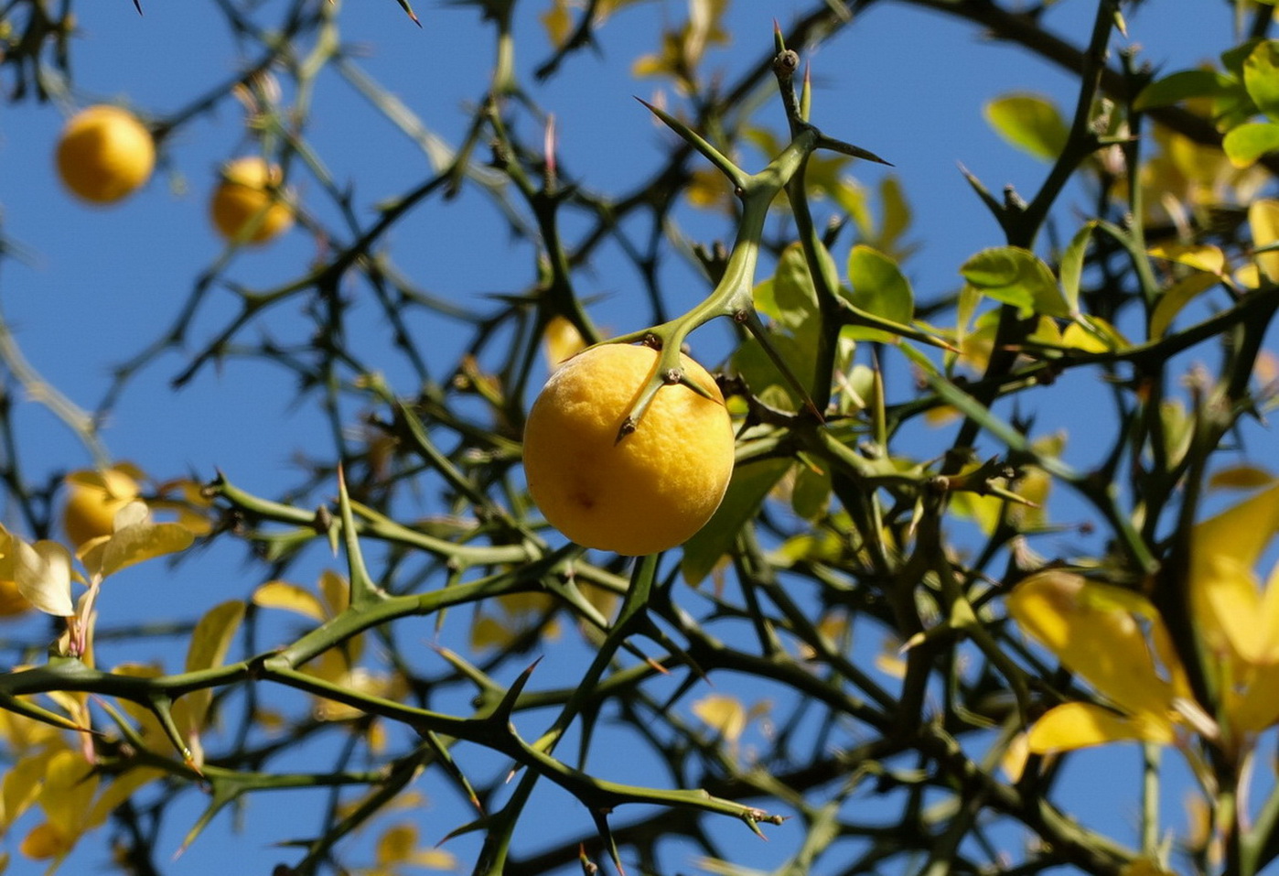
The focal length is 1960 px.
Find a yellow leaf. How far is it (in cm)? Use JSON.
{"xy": [1096, 637], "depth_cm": 31.9}
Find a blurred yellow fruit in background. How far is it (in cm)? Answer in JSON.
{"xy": [105, 154], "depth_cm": 89.0}
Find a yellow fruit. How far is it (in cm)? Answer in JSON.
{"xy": [629, 467], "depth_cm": 33.2}
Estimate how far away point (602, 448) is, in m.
0.33
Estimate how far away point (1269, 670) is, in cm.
30.7
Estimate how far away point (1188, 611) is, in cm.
30.7
